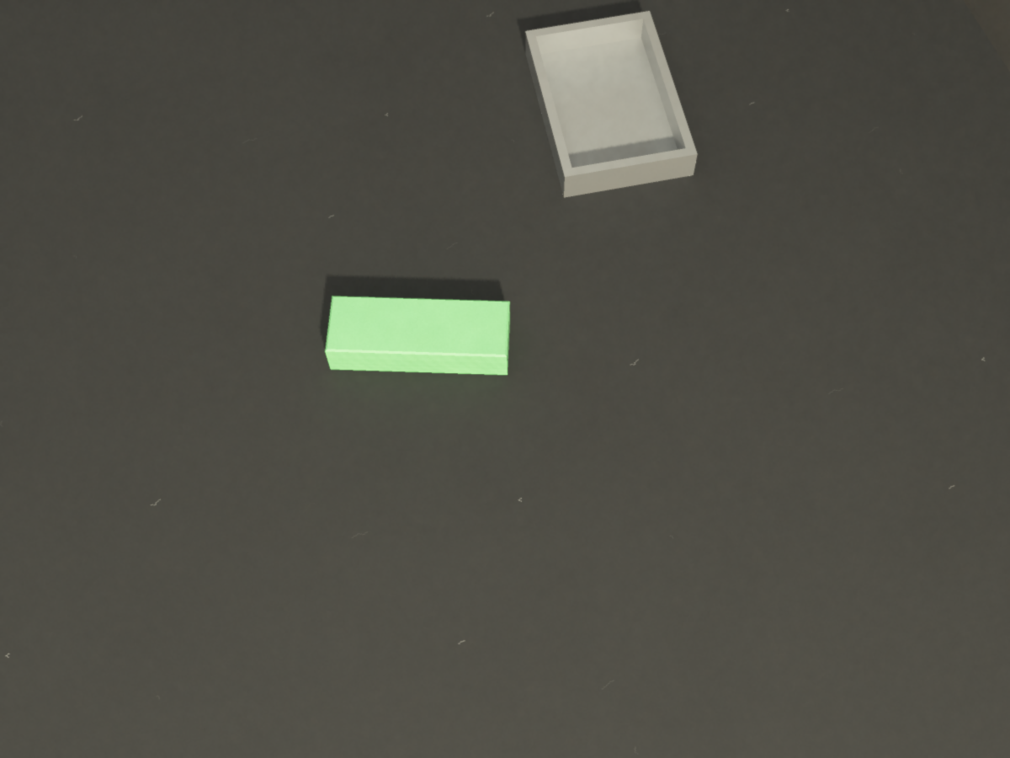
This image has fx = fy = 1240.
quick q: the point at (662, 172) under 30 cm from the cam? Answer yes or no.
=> No.
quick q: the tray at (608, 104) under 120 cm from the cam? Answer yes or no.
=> Yes.
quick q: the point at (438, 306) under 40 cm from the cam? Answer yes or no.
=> No.
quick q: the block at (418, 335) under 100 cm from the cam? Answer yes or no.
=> Yes.
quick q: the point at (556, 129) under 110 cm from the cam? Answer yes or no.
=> Yes.
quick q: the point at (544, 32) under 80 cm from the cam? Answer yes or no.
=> Yes.
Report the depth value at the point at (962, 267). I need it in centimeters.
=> About 58.5 cm.
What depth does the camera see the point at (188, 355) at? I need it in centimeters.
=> About 57.1 cm.
